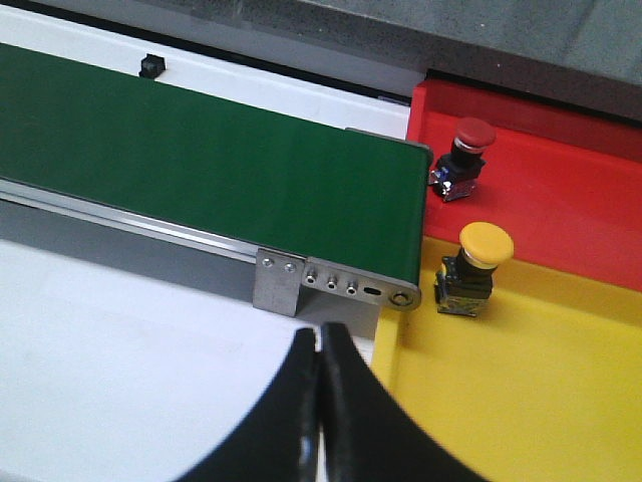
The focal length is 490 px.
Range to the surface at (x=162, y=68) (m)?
The depth is 0.574 m.
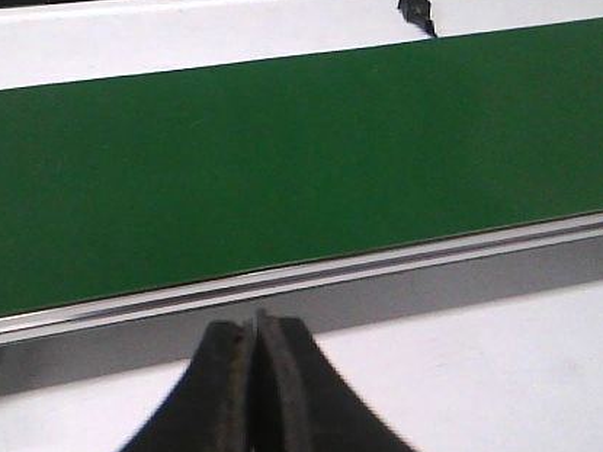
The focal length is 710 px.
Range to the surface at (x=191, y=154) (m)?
The depth is 0.375 m.
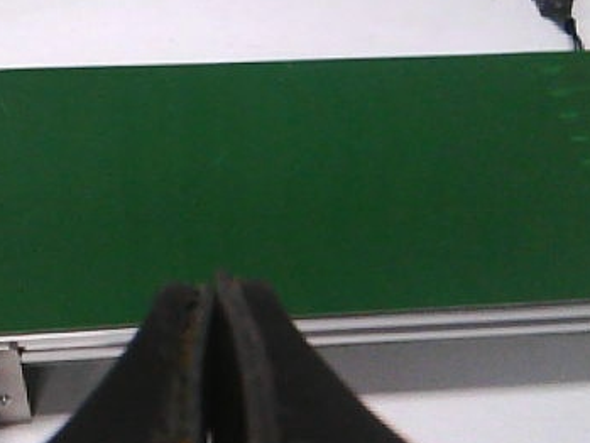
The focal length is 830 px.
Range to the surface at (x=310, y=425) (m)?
The depth is 0.082 m.
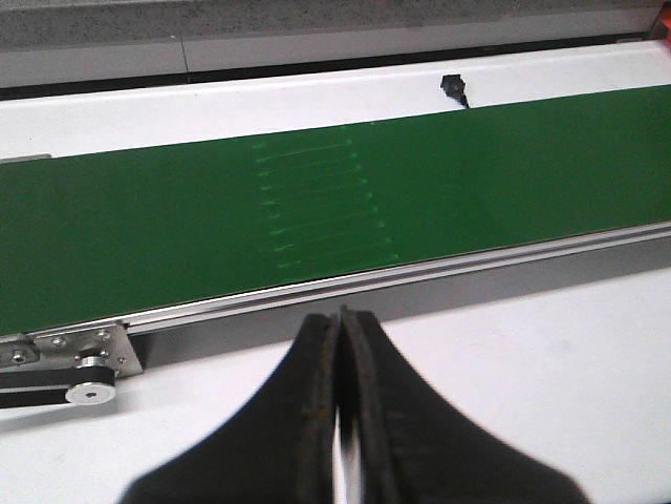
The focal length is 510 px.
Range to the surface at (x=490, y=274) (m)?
The depth is 0.426 m.
